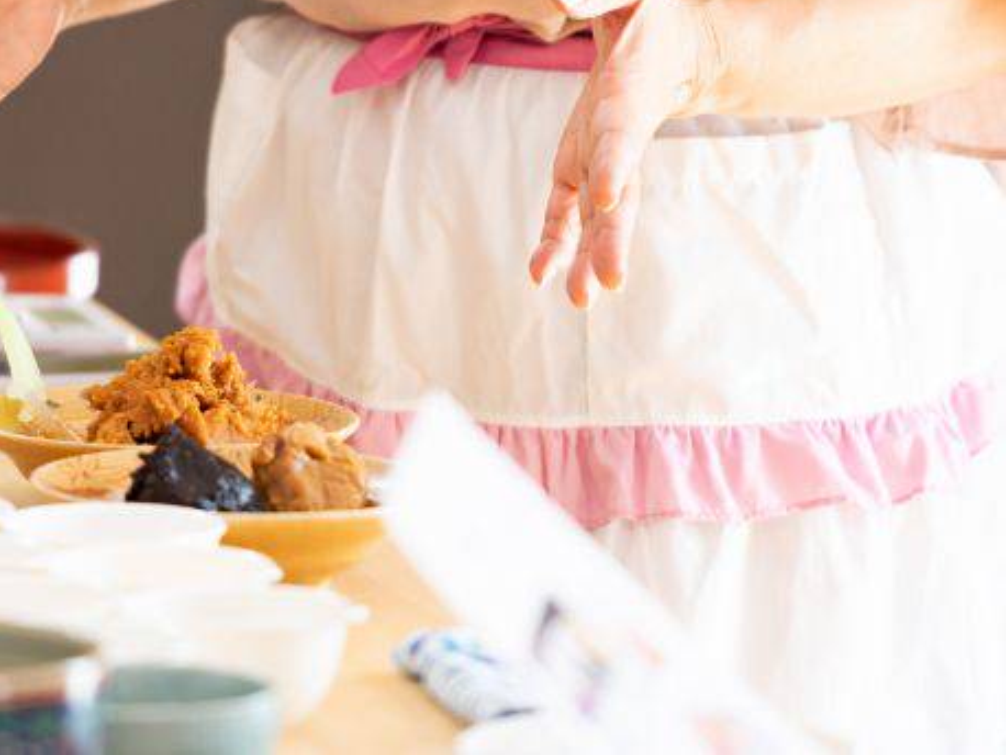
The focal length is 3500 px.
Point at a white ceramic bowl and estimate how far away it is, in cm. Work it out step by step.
Pixel: (253, 635)
Opposite edges: (130, 617), (343, 648)
Span in pixels = sqrt((343 - 130)^2 + (648 - 617)^2) = 215 px
Real span ≈ 8.7 cm
Distance = focal length * real span / span in pixels = 3500 * 8.7 / 215 = 141.6 cm
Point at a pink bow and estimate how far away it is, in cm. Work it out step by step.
Pixel: (457, 51)
Opposite edges: (343, 64), (594, 42)
Span in pixels = sqrt((594 - 343)^2 + (64 - 42)^2) = 252 px
Real span ≈ 14.9 cm
Distance = focal length * real span / span in pixels = 3500 * 14.9 / 252 = 206.9 cm
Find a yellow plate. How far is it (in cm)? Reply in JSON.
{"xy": [80, 418], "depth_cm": 181.1}
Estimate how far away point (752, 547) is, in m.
1.991
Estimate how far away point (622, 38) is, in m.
1.775
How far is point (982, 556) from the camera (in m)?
2.024
